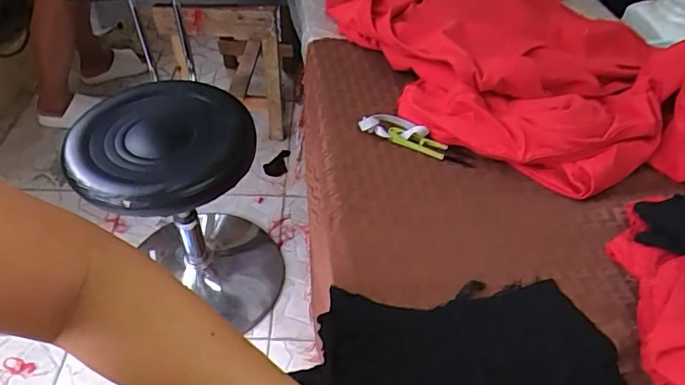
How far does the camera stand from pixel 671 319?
1.294 ft

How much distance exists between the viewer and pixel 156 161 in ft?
2.83

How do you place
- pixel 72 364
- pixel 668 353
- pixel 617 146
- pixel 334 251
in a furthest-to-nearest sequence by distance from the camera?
pixel 72 364 → pixel 617 146 → pixel 334 251 → pixel 668 353

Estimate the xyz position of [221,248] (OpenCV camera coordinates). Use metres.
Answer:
(-0.294, 0.135, 1.249)

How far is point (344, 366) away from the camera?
0.40 meters

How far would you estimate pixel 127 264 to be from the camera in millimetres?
345

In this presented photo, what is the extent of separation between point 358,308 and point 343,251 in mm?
67

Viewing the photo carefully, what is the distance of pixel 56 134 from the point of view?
5.106 feet

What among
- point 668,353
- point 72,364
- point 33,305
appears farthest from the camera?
point 72,364

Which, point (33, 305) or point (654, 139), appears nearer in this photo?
point (33, 305)

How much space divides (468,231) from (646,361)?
0.18 meters

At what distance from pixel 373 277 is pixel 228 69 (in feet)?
4.89

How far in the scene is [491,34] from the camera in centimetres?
66.6

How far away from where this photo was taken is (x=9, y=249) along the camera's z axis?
27.6cm

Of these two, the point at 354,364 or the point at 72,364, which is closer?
the point at 354,364

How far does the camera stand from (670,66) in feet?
1.97

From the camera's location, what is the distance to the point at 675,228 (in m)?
0.45

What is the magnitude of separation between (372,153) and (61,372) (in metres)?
0.89

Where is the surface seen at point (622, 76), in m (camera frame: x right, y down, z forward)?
(0.365, -0.151, 0.669)

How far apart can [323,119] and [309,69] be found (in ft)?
0.43

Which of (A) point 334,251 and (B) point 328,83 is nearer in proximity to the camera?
(A) point 334,251

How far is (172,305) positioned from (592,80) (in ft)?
1.87

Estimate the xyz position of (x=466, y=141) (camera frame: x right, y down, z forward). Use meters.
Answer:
(0.137, -0.057, 0.566)
